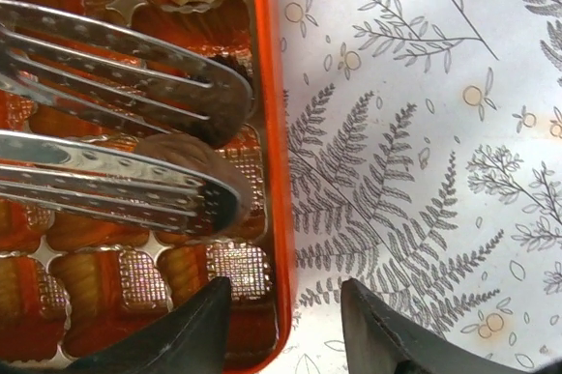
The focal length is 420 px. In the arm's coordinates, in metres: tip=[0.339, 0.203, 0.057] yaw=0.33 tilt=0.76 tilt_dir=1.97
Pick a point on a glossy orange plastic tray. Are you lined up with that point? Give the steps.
Glossy orange plastic tray: at (16, 282)
Going straight down, the gripper lands at: (293, 261)
Gap right in the picture ≈ -0.119 m
Gap up in the picture ≈ -0.004 m
Picture right, in the arm's axes = (cos(yaw), sin(yaw)) = (cos(0.33), sin(0.33)) = (0.946, 0.324)
Picture up, in the arm's axes = (-sin(yaw), cos(yaw)) = (-0.324, 0.946)
Move = gap right × picture right + gap up × picture up = -0.119 × (0.946, 0.324) + (-0.004) × (-0.324, 0.946) = (-0.111, -0.042) m
Goal = tip + move = (0.339, 0.203) + (-0.111, -0.042) = (0.228, 0.161) m
Length of the move = √((-0.111)² + (-0.042)²) = 0.119 m
Lined up (within 0.02 m)? 0.119 ≥ 0.02, so no
